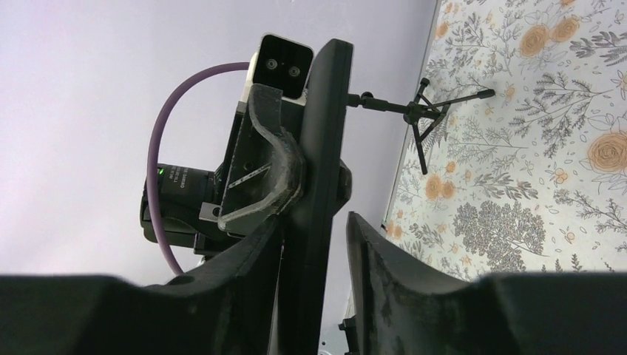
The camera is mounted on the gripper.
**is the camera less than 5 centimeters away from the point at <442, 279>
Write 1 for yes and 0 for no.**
0

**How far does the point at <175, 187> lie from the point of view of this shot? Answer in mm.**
Roughly 254 millimeters

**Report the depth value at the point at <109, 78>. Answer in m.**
Roughly 0.606 meters

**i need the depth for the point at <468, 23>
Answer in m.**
Roughly 0.537 meters

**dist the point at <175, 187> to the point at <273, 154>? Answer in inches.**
Roughly 5.3 inches

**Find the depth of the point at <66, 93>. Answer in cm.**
Roughly 59.7 centimeters

